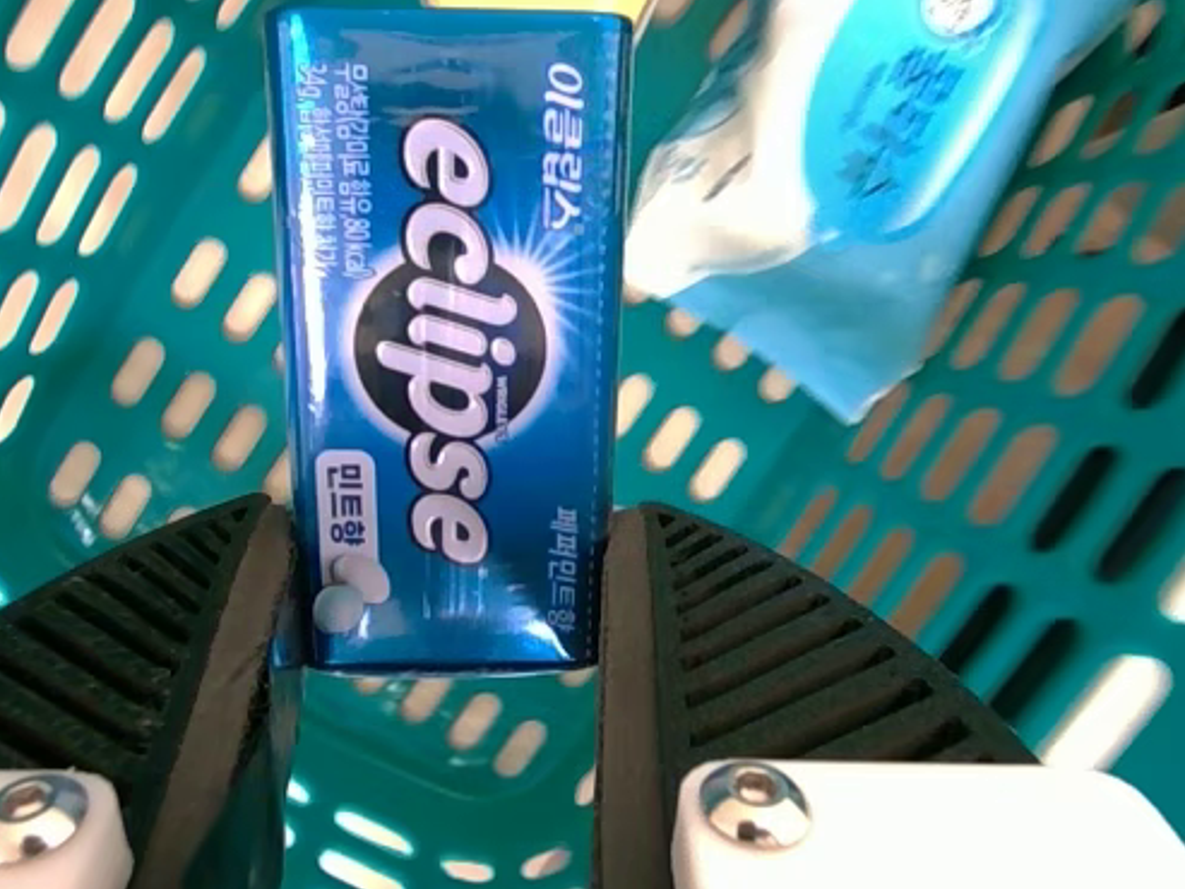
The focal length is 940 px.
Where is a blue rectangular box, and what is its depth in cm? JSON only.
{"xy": [445, 138], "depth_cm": 10.4}
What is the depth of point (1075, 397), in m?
0.197
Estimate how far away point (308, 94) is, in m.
0.102
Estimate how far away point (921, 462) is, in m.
0.232
